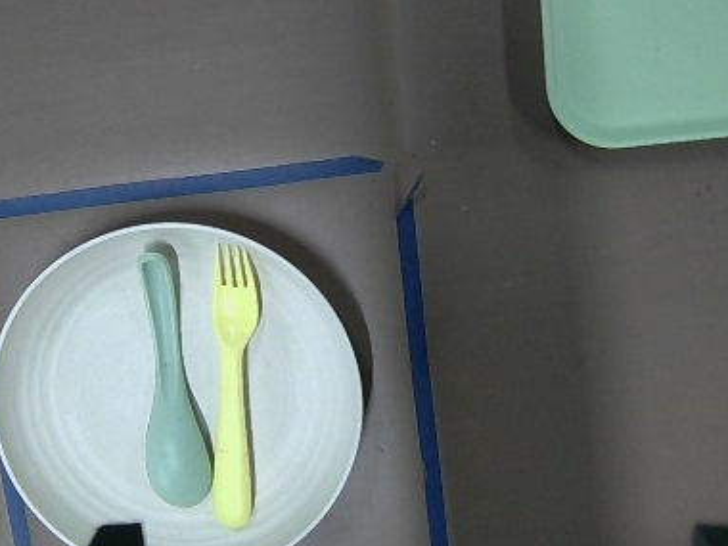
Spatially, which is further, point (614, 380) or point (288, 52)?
point (614, 380)

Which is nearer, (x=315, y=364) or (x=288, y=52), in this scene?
(x=288, y=52)

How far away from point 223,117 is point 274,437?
180mm

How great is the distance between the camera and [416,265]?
487mm

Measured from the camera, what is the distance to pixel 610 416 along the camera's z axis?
1.652 ft

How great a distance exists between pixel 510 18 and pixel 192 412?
0.893ft

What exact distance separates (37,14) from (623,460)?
398mm

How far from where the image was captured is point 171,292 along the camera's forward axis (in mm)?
477

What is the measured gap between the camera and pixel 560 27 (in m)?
0.460

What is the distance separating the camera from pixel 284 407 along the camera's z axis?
1.653 ft

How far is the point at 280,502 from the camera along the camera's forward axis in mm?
511

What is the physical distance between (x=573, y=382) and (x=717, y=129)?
15.4 centimetres

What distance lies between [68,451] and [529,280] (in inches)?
10.80

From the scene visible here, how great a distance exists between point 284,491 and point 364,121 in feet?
0.698

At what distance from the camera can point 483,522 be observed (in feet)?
1.693

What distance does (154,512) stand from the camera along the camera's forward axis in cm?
51.4

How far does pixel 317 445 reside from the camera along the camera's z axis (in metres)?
0.502

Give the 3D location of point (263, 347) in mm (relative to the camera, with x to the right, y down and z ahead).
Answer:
(-56, 41, 497)

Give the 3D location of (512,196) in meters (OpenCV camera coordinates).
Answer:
(0.079, -0.041, 0.478)

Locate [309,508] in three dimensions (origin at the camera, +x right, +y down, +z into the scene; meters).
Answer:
(-0.031, 0.132, 0.504)

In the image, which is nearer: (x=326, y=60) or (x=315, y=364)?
(x=326, y=60)
